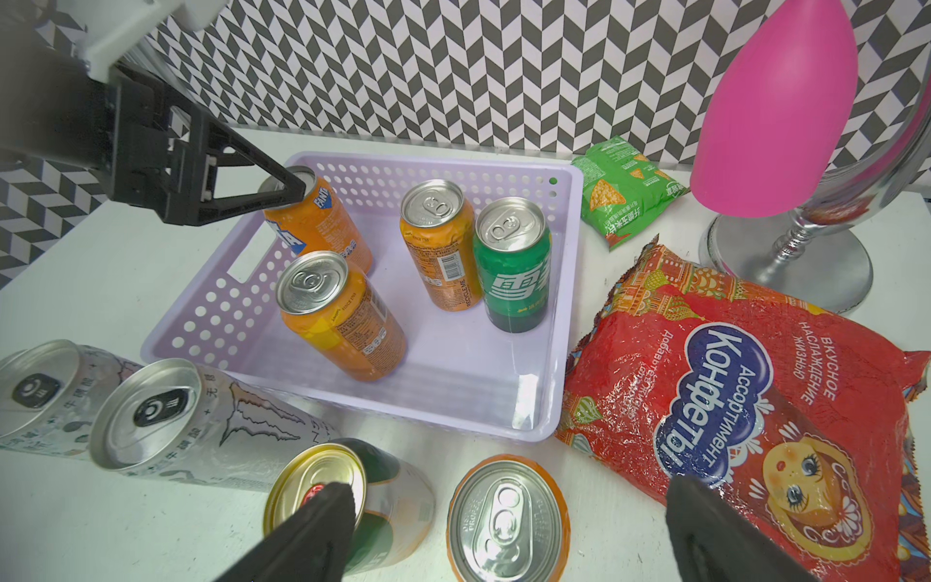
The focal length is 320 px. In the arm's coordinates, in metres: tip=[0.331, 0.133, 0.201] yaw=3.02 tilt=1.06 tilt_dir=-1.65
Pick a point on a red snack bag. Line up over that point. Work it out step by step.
Red snack bag: pixel (730, 383)
Where the gripper would land: (506, 510)
Gap right in the image ≈ 0.168 m
Gap up in the image ≈ 0.082 m
Image right, in the arm's axes = (cos(yaw), sin(yaw)) = (cos(3.02), sin(3.02)) = (-0.993, 0.121)
Image up, in the arm's axes = (-sin(yaw), cos(yaw)) = (-0.121, -0.993)
Move = gap right × image right + gap up × image up = 0.168 × (-0.993, 0.121) + 0.082 × (-0.121, -0.993) = (-0.177, -0.061) m
New position = tip + move = (0.331, 0.133) + (-0.177, -0.061) = (0.154, 0.072) m
Length of the move = √((-0.177)² + (-0.061)²) = 0.187 m
Lined up to begin with (within 0.02 m)? 0.187 ≥ 0.02, so no
